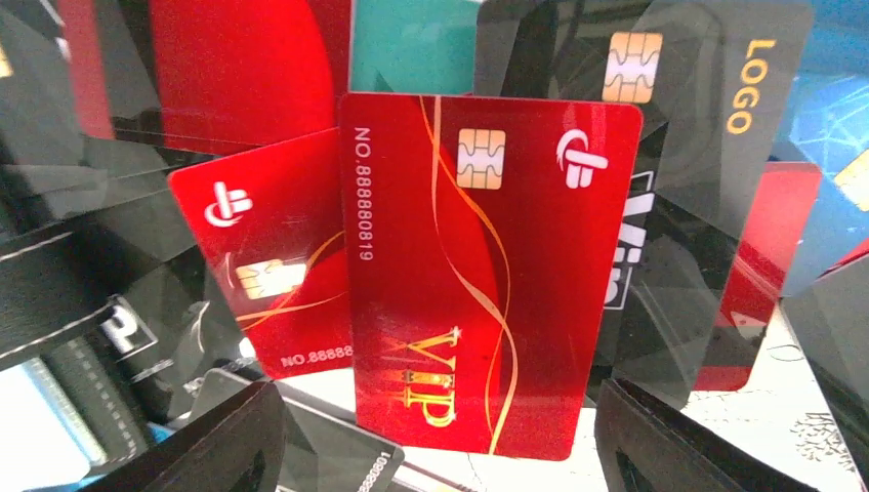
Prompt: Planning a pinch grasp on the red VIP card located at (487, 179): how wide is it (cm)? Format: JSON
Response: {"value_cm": 5.4}

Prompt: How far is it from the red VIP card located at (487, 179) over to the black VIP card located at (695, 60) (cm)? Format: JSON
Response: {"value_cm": 4.1}

